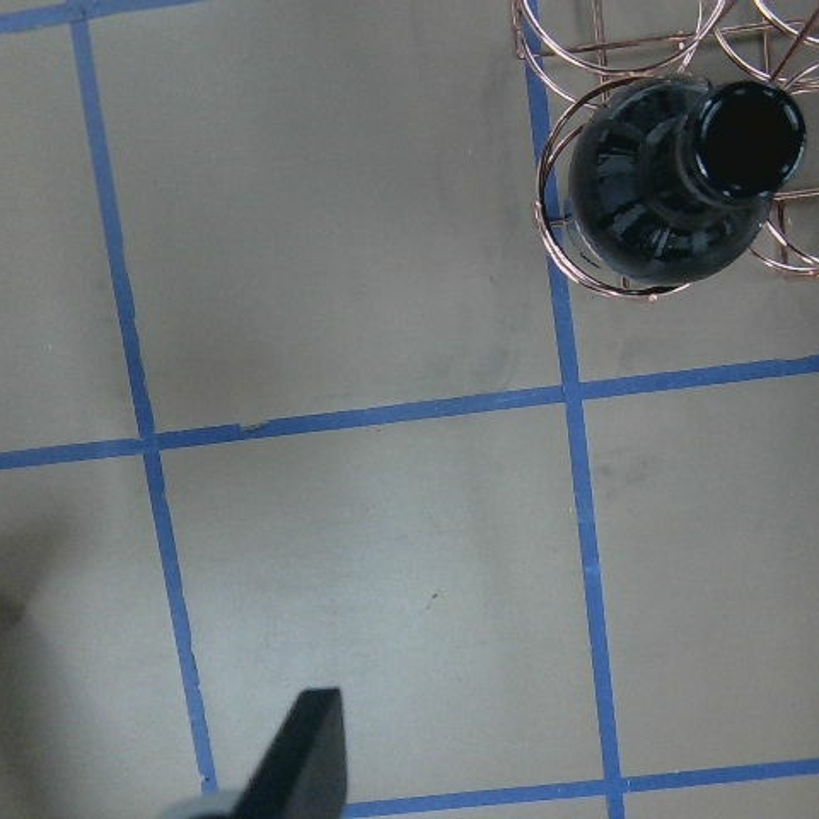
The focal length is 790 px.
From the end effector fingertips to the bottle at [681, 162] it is 5 inches.
